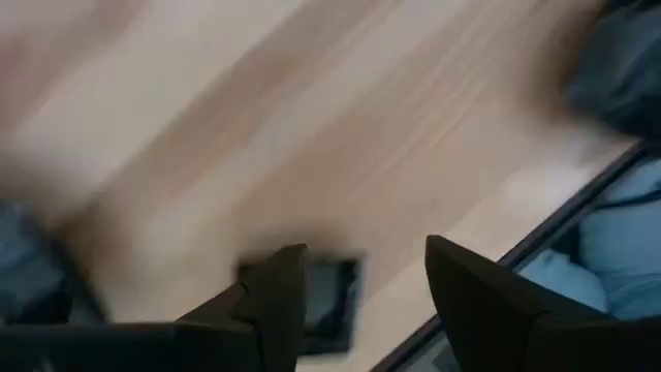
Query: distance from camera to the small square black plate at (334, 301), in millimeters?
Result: Roughly 182 mm.
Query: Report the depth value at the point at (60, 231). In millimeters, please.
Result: Roughly 147 mm from the viewpoint.
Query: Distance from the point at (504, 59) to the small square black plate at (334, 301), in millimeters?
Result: About 156 mm, straight-line.
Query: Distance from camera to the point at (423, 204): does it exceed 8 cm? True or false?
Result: True
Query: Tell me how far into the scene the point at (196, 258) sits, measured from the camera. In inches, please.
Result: I'd say 6.5 in.
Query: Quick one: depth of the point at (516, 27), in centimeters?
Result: Looks like 16.9 cm.
